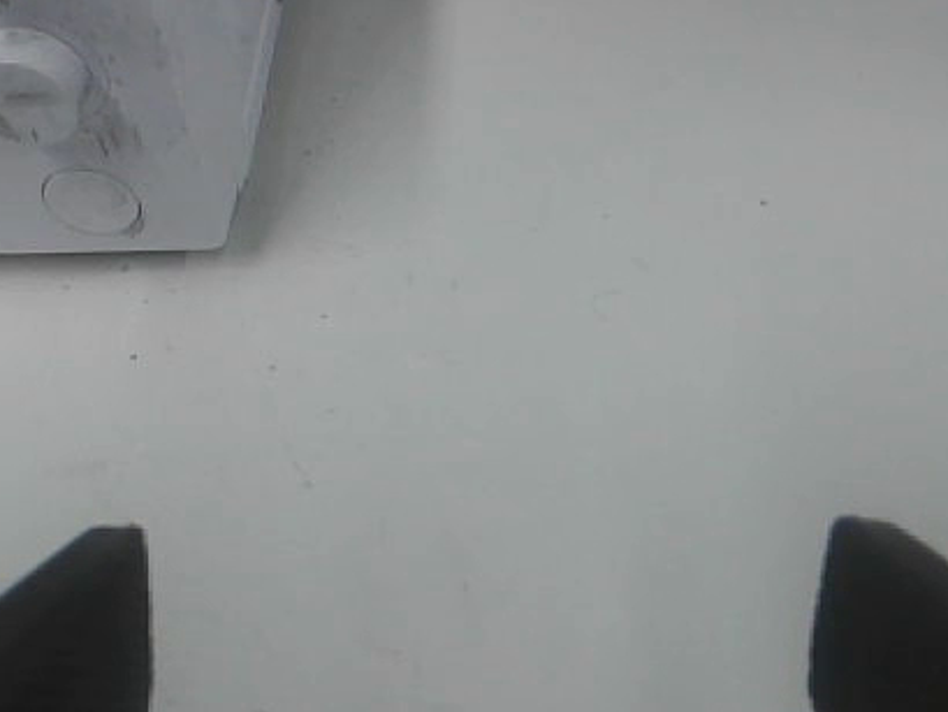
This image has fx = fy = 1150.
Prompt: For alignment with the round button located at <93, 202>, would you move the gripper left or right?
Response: Left.

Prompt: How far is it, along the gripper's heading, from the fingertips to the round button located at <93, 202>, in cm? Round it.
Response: 33 cm.

